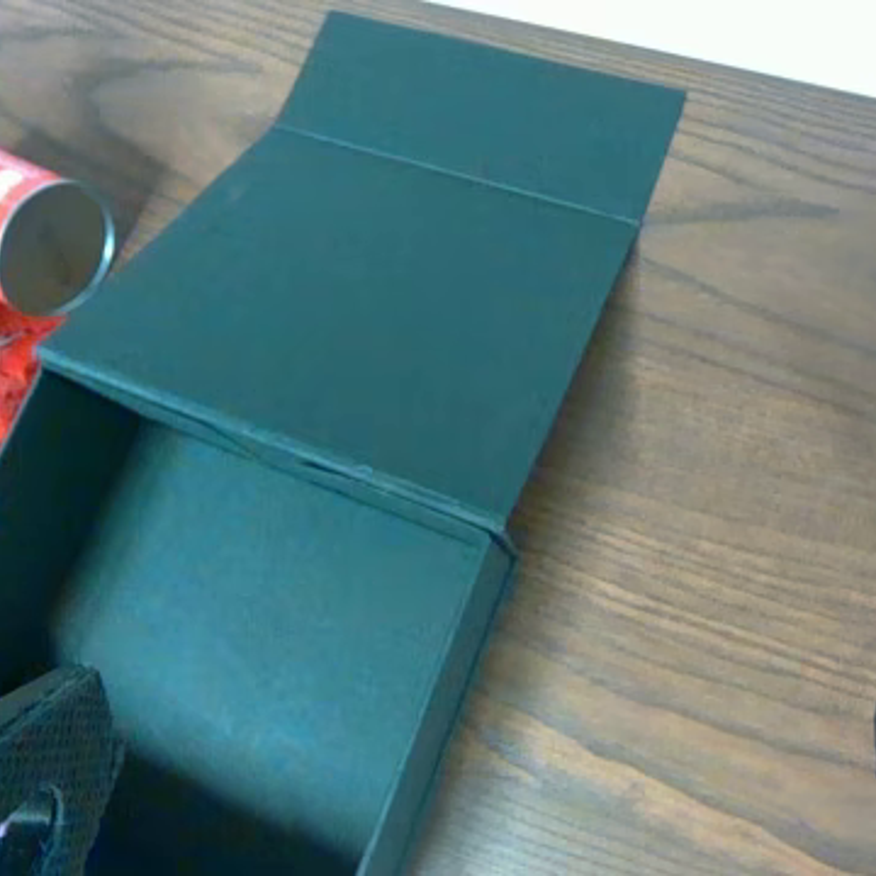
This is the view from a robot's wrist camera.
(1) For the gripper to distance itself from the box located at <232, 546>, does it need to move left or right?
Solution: right
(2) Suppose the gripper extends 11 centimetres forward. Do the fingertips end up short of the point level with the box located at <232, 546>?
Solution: yep
